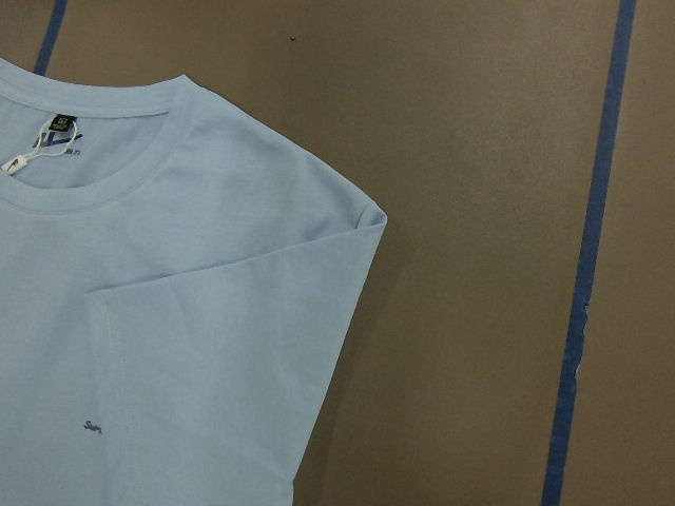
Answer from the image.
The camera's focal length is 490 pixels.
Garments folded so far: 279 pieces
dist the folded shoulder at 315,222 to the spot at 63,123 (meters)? about 0.200 meters
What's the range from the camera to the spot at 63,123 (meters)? about 0.351 meters
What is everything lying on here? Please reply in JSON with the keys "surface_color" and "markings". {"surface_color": "brown", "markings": "blue tape strips"}
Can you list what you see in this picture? I can see a light blue T-shirt with a tag on a string at its neck, and blue tape strips on a brown surface.
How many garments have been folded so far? So far, 279 pieces have been folded.
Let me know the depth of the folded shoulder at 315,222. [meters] about 0.318 meters
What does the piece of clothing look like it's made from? It looks like it's made of a soft knit fabric, possibly cotton.
